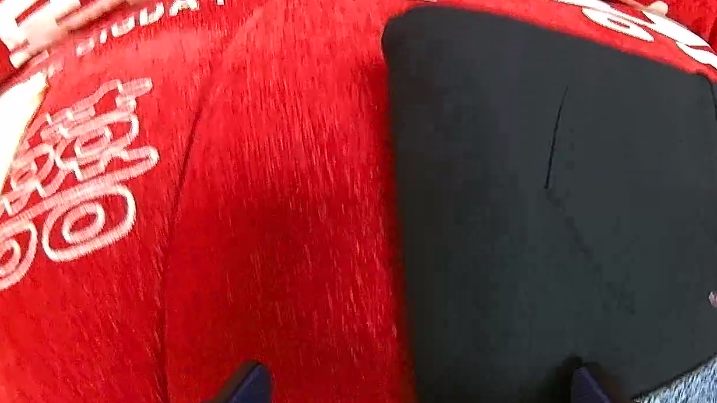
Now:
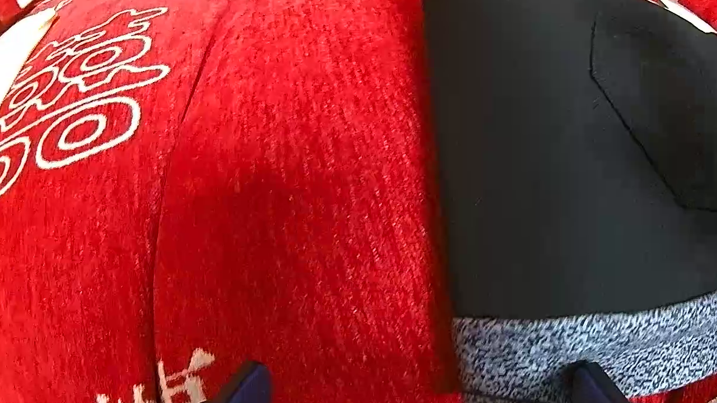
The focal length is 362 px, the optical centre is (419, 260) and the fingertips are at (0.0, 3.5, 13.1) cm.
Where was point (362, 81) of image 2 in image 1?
[334, 179]
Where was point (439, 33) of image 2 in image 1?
[404, 128]
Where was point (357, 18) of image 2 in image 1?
[329, 99]
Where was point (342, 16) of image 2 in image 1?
[315, 96]
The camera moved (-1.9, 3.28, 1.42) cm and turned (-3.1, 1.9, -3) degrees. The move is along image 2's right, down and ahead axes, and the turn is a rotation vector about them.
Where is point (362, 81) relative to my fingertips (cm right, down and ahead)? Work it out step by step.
In image 1: (334, 179)
Lens distortion: too large to triangulate
Estimated depth ≈ 16.0 cm
Right of the camera ≈ -2.8 cm
Down from the camera ≈ -8.7 cm
Offset = (right, down, depth) - fingertips = (-2.8, -8.7, 16.0) - (0.0, 3.5, 13.1) = (-2.8, -12.2, 2.9) cm
If I closed now, would that point be between the fingertips? no
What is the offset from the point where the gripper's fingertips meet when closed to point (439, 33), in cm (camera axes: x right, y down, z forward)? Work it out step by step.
In image 1: (404, 128)
Lens distortion: too large to triangulate
Estimated depth ≈ 13.8 cm
Right of the camera ≈ 0.9 cm
Down from the camera ≈ -10.1 cm
Offset = (right, down, depth) - fingertips = (0.9, -10.1, 13.8) - (0.0, 3.5, 13.1) = (0.9, -13.6, 0.7) cm
If I closed now, would that point be between the fingertips? no
